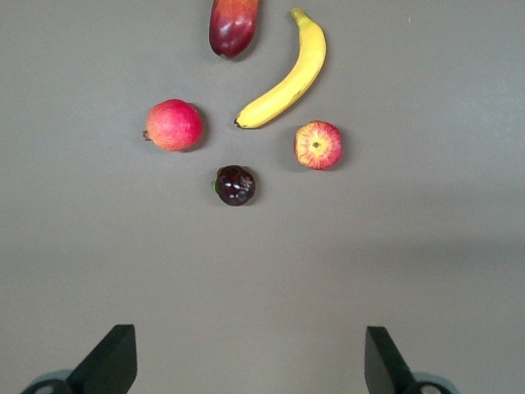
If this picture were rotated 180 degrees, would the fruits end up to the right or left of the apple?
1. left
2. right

2

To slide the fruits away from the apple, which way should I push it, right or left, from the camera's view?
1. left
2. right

1

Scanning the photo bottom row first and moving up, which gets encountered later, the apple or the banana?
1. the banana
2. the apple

1

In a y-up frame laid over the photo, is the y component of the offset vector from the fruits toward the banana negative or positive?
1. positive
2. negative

1

